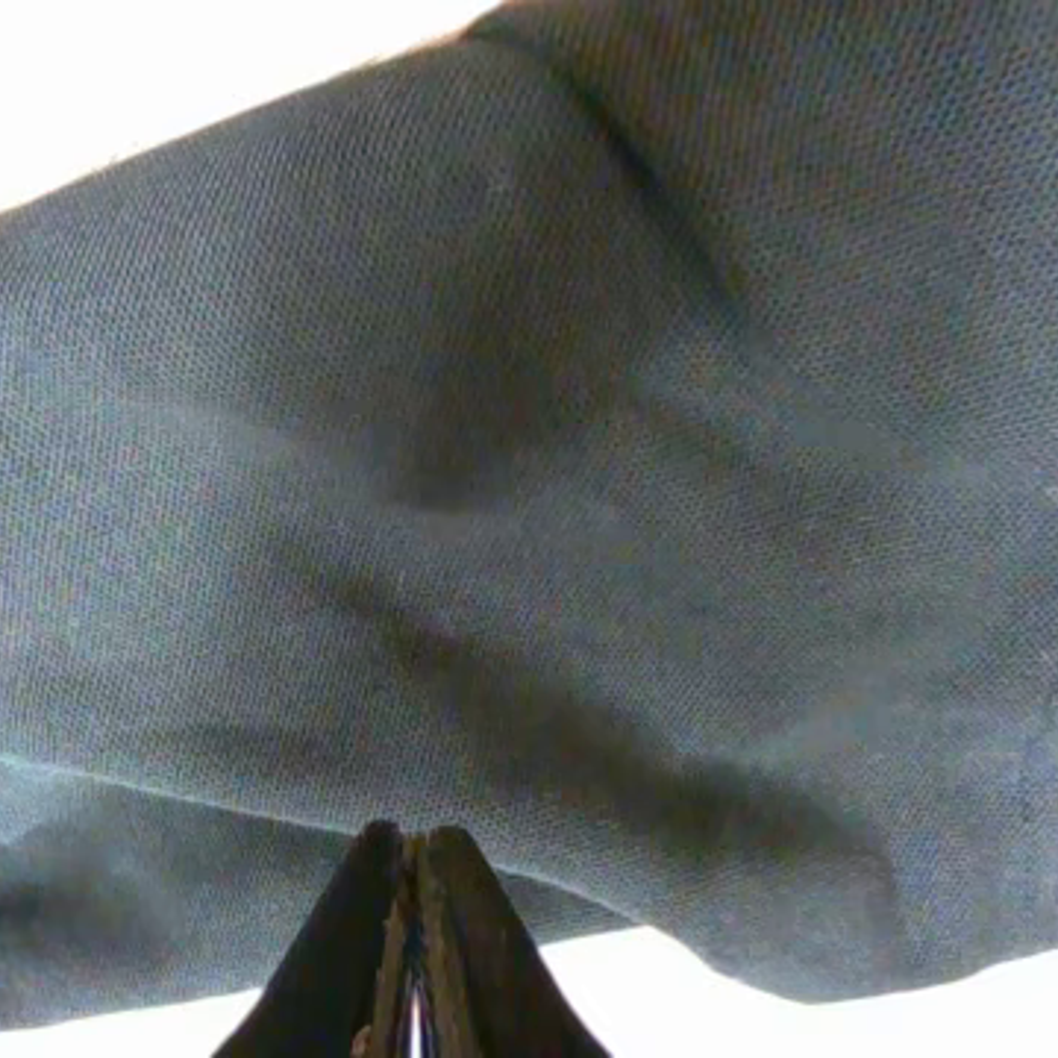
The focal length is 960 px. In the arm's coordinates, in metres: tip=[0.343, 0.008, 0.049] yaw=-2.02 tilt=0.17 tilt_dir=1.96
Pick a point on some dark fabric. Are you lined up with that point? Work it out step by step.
Dark fabric: at (606, 454)
Going straight down, the gripper lands at: (447, 612)
Gap right in the image ≈ 0.019 m
Gap up in the image ≈ 0.025 m
Image right, in the arm's axes = (cos(yaw), sin(yaw)) = (cos(-2.02), sin(-2.02)) = (-0.434, -0.901)
Image up, in the arm's axes = (-sin(yaw), cos(yaw)) = (0.901, -0.434)
Move = gap right × image right + gap up × image up = 0.019 × (-0.434, -0.901) + 0.025 × (0.901, -0.434) = (0.014, -0.028) m
Goal = tip + move = (0.343, 0.008) + (0.014, -0.028) = (0.357, -0.020) m
Length of the move = √(0.014² + (-0.028)²) = 0.031 m
Lined up (within 0.02 m)? 0.031 ≥ 0.02, so no
